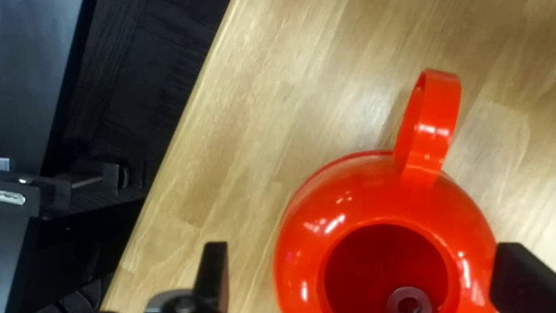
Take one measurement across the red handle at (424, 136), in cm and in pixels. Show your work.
Real size ≈ 4.6 cm
Edge pixels: (410, 185), (444, 72)
Apparent size = √((444 − 410)² + (185 − 72)²) = 118 px
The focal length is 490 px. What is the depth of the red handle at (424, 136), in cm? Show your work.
Depth = focal length × real size ÷ apparent size = 490 × 4.6 ÷ 118 = 19.1 cm
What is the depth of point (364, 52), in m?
0.266
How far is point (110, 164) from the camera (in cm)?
33.7
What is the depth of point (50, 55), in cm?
29.1
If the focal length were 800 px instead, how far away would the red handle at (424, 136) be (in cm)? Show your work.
Depth = focal length × real size ÷ apparent size = 800 × 4.6 ÷ 118 = 31.2 cm
